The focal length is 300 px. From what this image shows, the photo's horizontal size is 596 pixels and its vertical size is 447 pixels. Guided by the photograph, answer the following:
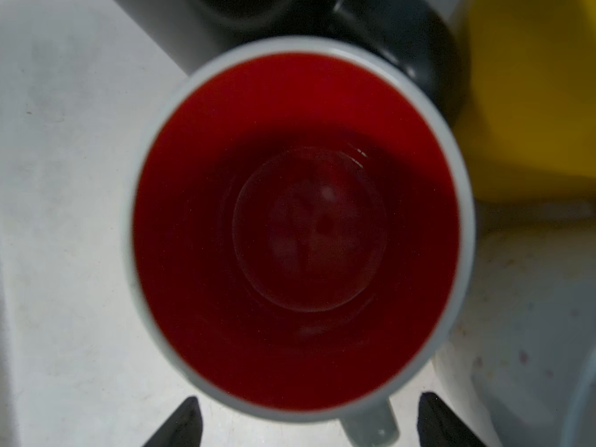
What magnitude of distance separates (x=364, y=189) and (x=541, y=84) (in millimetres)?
78

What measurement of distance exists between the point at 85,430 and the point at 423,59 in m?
0.23

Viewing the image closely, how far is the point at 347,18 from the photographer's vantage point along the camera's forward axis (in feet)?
0.24

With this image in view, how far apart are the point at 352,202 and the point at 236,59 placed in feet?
0.27

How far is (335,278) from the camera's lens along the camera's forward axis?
139mm

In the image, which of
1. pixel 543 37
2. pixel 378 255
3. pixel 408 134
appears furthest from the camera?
pixel 378 255

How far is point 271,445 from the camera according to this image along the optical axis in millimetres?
151

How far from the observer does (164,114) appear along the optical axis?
74 millimetres

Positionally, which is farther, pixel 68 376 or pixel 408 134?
pixel 68 376

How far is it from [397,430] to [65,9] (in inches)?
10.27

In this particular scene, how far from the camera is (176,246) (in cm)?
9.4

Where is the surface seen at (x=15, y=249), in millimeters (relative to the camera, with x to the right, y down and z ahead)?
(-155, 13, 168)

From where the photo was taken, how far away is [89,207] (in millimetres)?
162

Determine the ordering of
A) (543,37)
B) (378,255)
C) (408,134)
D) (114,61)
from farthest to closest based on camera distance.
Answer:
(114,61) > (378,255) > (408,134) > (543,37)

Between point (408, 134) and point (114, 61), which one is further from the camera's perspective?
point (114, 61)

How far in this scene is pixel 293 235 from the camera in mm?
141

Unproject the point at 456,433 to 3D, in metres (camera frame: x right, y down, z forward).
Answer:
(0.040, 0.049, 0.071)

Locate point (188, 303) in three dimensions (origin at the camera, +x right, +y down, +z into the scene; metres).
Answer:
(-0.033, 0.023, 0.091)

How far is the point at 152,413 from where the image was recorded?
159 millimetres

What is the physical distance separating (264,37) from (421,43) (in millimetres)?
38

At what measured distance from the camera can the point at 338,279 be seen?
138 mm

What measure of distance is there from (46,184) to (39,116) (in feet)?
0.11

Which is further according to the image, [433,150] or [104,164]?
[104,164]
